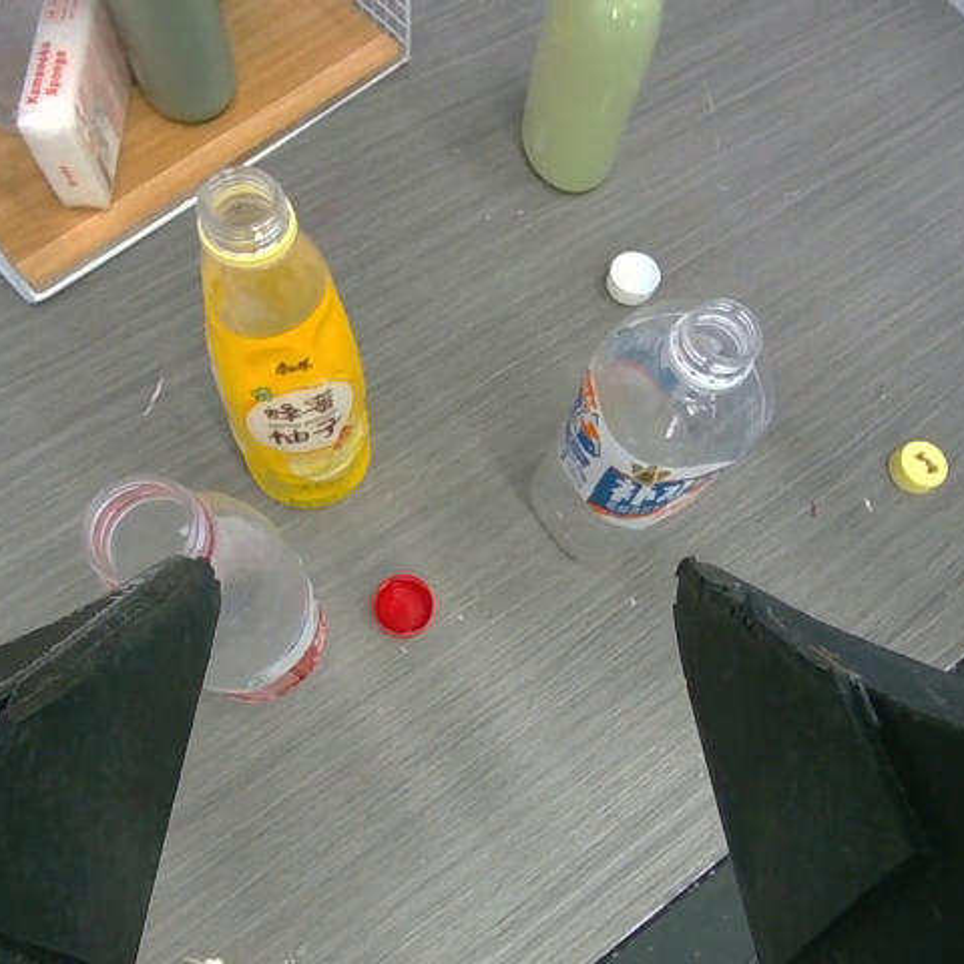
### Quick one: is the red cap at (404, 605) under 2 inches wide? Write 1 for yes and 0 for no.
1

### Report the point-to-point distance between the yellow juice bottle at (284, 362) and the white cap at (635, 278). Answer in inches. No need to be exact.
11 inches.

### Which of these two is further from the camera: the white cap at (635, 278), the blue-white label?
The white cap.

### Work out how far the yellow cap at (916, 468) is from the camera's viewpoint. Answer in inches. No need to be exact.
18 inches.

